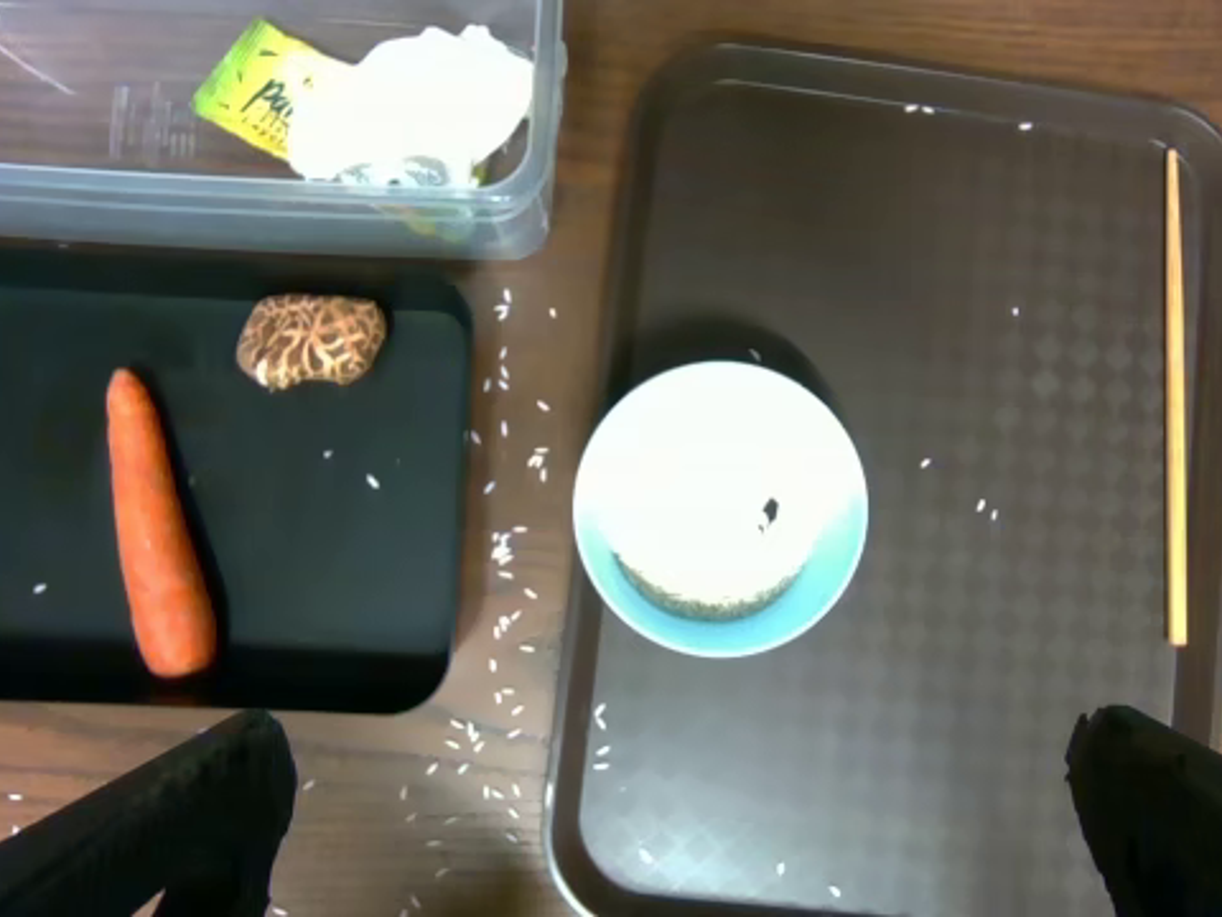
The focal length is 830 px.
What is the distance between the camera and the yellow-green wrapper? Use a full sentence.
In this image, the depth of the yellow-green wrapper is roughly 14.7 inches.
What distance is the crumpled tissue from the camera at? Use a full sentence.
Looking through the camera, the crumpled tissue is about 14.4 inches away.
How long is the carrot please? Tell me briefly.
The longest measurement of the carrot is around 5.4 inches.
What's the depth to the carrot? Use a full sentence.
The z-distance from the camera to the carrot is 13.8 inches.
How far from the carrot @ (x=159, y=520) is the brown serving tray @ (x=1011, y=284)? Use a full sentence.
The 3D distance between the brown serving tray and the carrot comes to 15.8 inches.
